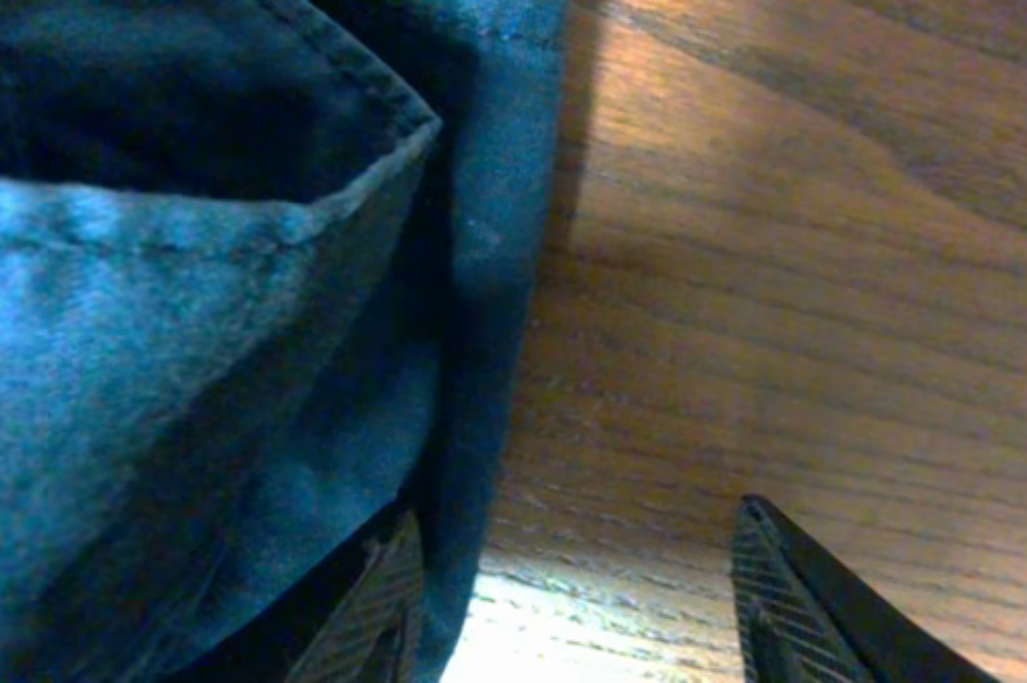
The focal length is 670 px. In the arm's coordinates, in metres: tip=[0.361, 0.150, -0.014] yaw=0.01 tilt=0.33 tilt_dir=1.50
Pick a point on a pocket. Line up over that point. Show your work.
Pocket: pixel (174, 141)
Going straight down, the gripper lands at: (569, 547)
Error right in the picture ≈ -0.050 m
Error up in the picture ≈ 0.056 m
Picture right, in the arm's axes = (cos(yaw), sin(yaw)) = (cos(0.01), sin(0.01)) = (1.000, 0.010)
Picture up, in the arm's axes = (-sin(yaw), cos(yaw)) = (-0.010, 1.000)
Move = error right * picture right + error up * picture up = -0.050 * (1.000, 0.010) + 0.056 * (-0.010, 1.000) = (-0.051, 0.056) m
New position = tip + move = (0.361, 0.150) + (-0.051, 0.056) = (0.310, 0.206) m
Length of the move = sqrt((-0.051)^2 + 0.056^2) = 0.076 m
Lined up before the move (within 0.02 m)? 0.076 >= 0.02, so no
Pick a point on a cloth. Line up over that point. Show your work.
Cloth: pixel (235, 121)
Going straight down, the gripper lands at: (569, 547)
Error right in the picture ≈ -0.043 m
Error up in the picture ≈ 0.058 m
Picture right, in the arm's axes = (cos(yaw), sin(yaw)) = (cos(0.01), sin(0.01)) = (1.000, 0.010)
Picture up, in the arm's axes = (-sin(yaw), cos(yaw)) = (-0.010, 1.000)
Move = error right * picture right + error up * picture up = -0.043 * (1.000, 0.010) + 0.058 * (-0.010, 1.000) = (-0.044, 0.058) m
New position = tip + move = (0.361, 0.150) + (-0.044, 0.058) = (0.317, 0.208) m
Length of the move = sqrt((-0.044)^2 + 0.058^2) = 0.073 m
Lined up before the move (within 0.02 m)? 0.073 >= 0.02, so no
